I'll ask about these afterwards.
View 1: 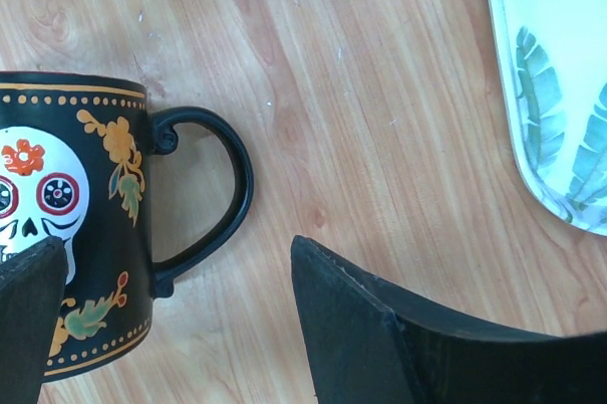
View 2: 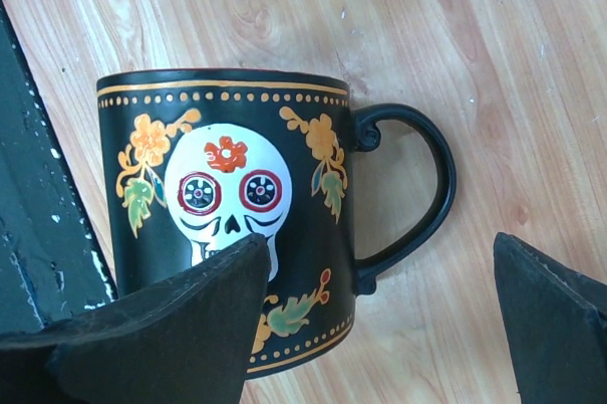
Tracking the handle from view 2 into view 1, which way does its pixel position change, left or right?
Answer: left
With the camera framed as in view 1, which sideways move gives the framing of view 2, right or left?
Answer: left
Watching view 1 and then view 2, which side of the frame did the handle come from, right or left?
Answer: left
